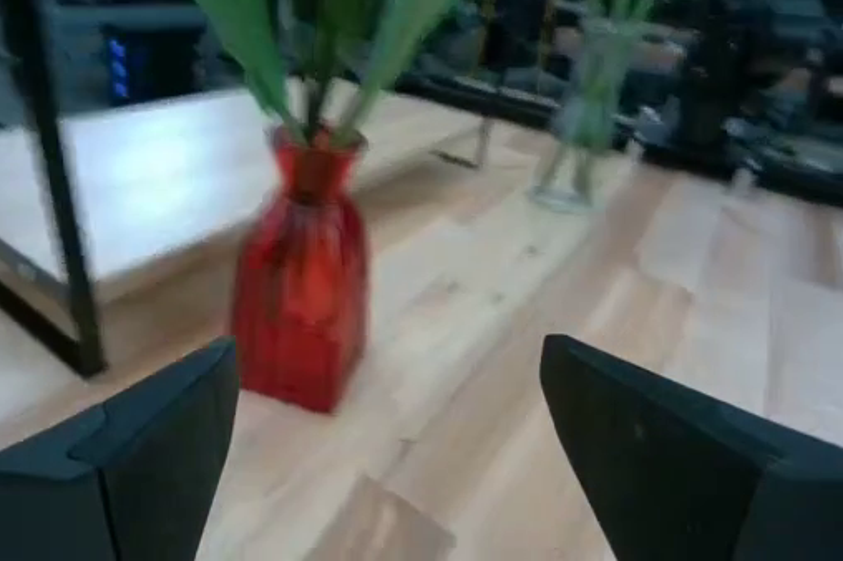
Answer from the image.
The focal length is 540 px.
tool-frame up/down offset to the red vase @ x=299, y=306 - Down by 0.030 m.
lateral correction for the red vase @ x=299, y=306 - Left.
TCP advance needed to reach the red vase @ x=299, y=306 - 0.094 m.
